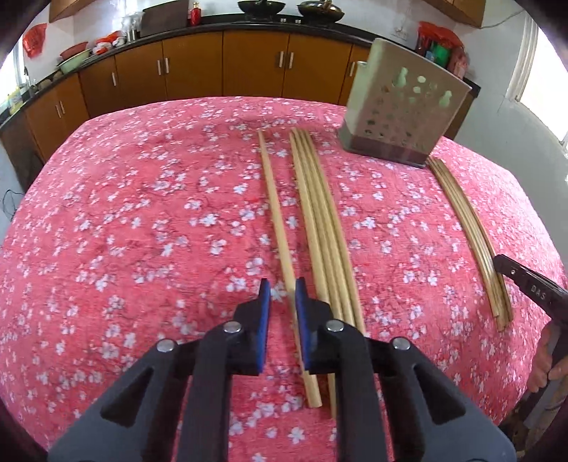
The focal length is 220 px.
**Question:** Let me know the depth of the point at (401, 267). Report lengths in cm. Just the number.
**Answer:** 15.6

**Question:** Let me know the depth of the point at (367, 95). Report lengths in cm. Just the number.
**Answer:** 18.3

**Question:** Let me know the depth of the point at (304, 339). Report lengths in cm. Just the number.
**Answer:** 7.7

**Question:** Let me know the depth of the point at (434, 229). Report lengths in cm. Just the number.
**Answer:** 18.5

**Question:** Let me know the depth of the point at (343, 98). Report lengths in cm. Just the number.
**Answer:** 122.5

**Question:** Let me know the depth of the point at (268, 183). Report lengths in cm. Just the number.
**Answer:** 18.9

